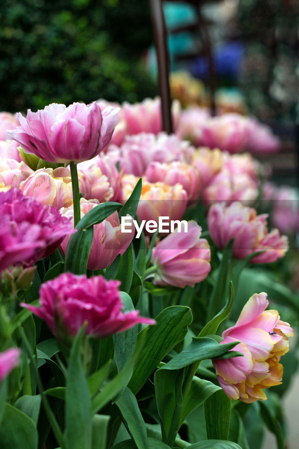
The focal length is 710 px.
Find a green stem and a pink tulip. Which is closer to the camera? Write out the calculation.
Green stem: at (75, 193), depth ≈ 57.7 cm
Pink tulip: at (83, 307), depth ≈ 44.8 cm
Depths: 44.8 < 57.7
Closer: pink tulip
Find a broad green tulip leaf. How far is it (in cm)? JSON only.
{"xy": [159, 342], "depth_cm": 58.4}
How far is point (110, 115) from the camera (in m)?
0.57
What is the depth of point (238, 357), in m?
0.55
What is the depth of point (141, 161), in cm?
86.0
